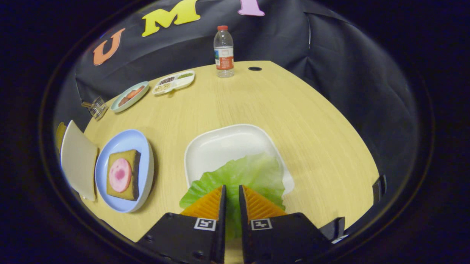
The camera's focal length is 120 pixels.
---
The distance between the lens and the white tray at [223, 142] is 21.1 cm.
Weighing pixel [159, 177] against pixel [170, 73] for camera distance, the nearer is pixel [159, 177].
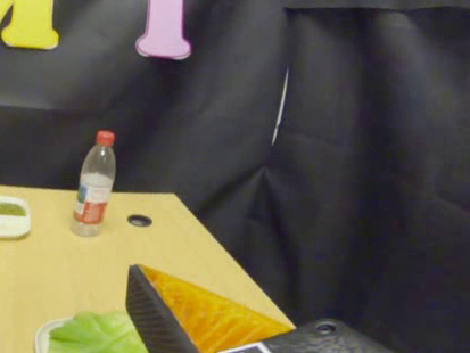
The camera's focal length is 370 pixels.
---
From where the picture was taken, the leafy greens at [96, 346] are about 37.9 cm away.
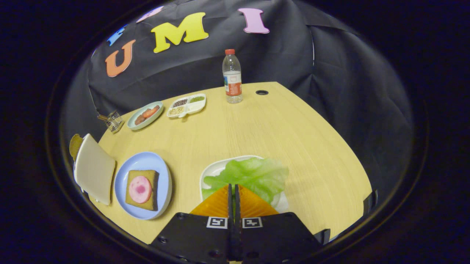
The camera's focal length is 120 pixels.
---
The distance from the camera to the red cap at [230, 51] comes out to 28.5 cm.
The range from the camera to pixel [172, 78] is 56.9 cm.
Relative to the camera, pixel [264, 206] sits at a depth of 8.9 cm.
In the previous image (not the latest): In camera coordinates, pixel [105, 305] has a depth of 48.9 cm.
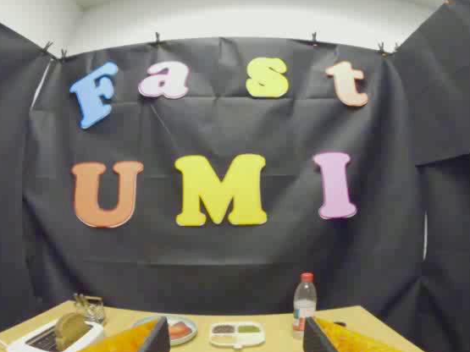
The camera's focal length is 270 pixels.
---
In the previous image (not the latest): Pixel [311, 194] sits 16.6 cm from the camera.
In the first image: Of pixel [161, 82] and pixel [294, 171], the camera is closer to pixel [294, 171].
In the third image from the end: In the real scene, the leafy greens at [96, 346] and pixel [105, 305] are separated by 11.7 cm, point to point.
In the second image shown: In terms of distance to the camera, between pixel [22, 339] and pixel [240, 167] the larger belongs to pixel [240, 167].
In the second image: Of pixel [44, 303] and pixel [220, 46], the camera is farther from pixel [220, 46].
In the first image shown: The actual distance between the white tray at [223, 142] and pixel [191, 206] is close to 13.8 cm.
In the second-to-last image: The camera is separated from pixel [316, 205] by 14.4 cm.
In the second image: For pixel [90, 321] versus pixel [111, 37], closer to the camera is pixel [90, 321].
